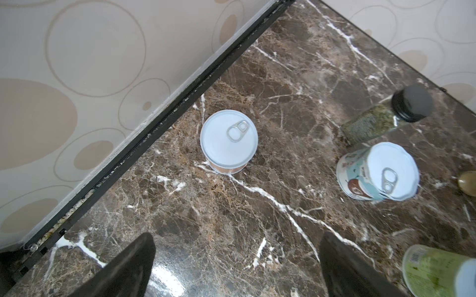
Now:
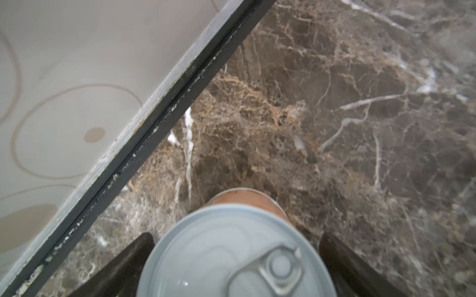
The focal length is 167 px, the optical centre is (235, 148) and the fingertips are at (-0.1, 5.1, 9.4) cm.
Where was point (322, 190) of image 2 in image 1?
[260, 129]
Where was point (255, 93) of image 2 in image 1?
[233, 90]
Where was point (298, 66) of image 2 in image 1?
[251, 80]
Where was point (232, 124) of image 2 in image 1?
[223, 101]
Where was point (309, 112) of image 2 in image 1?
[255, 99]
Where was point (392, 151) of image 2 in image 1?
[287, 115]
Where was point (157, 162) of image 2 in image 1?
[187, 116]
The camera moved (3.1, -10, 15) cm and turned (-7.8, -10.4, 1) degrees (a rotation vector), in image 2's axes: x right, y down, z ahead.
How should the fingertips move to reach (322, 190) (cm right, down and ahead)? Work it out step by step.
Same point in image 1: (260, 129)
Lens distortion: small
With the camera's turn undone = (260, 129) rotated by (7.8, 10.4, -1) degrees = (293, 103)
Disparity in y = 103 - 190 = -87 px
Pixels from centre = 103 - 148 = -45 px
Depth = (focal length * move down - pixels from centre * move ahead) / disparity = (167 * (-10) - (-45) * 15) / (-87) = (-1670 - (-675)) / (-87) = -995 / (-87) = 11.4 cm
Right of the camera ~ 5.9 cm
Down from the camera ~ 2.7 cm
Offset = (right, down, depth) - fingertips = (5.9, 2.7, 11.4) - (-0.1, 5.1, 9.4) = (6.0, -2.4, 2.0) cm
Between the fingers? no
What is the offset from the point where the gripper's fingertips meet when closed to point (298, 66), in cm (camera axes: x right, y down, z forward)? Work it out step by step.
Same point in image 1: (251, 80)
Lens distortion: small, but non-square pixels can throw off triangulation
Estimated depth ~ 13.2 cm
Right of the camera ~ 5.0 cm
Down from the camera ~ -6.1 cm
Offset = (right, down, depth) - fingertips = (5.0, -6.1, 13.2) - (-0.1, 5.1, 9.4) = (5.1, -11.2, 3.8) cm
Between the fingers? no
